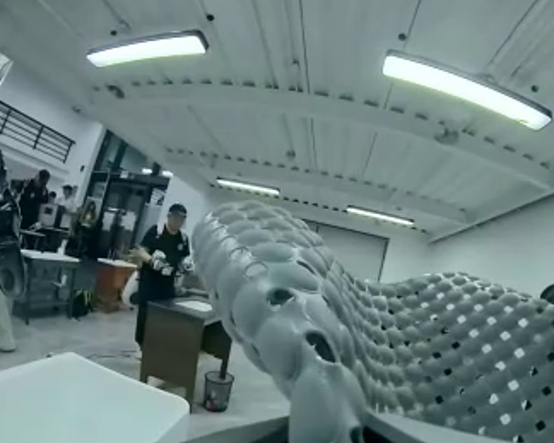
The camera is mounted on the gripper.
Please verify whether the lens is less than 1 m from the point at (x=122, y=353).
A: Yes
B: No
=> B
how far is the point at (x=301, y=146) from the point at (x=298, y=65) in real life
A: 3.09 m
B: 2.07 m
C: 1.39 m
D: 4.61 m
=> C
depth from camera for the point at (x=252, y=77)
A: 1.58 m
B: 1.03 m
C: 2.41 m
D: 0.67 m
=> C
From where this photo was taken, how far away is the point at (x=527, y=142)?
A: 0.25 m
B: 0.48 m
C: 1.73 m
D: 0.91 m
=> C
Is it the case that the point at (x=301, y=146) is closer to the camera than the point at (x=298, y=65)?
A: Yes
B: No
=> B
Quick one: depth of the point at (x=204, y=89)?
A: 16.02 m
B: 4.81 m
C: 8.78 m
D: 2.64 m
=> D
Depth to the point at (x=219, y=402), please.
A: 0.96 m
B: 0.56 m
C: 1.65 m
D: 0.32 m
=> C
Give an estimate of the distance between the point at (x=204, y=89) and the point at (x=527, y=142).
A: 2.08 m
B: 7.12 m
C: 4.73 m
D: 3.14 m
=> D
